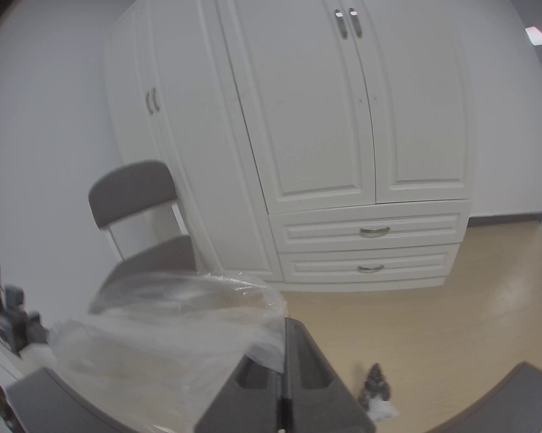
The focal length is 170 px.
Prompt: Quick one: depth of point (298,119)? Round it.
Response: 20 in.

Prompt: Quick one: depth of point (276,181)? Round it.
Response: 24 in.

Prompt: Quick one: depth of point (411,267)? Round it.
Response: 23 in.

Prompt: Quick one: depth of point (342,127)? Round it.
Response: 19 in.

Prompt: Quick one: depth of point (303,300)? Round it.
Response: 30 in.

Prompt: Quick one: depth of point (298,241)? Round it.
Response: 27 in.

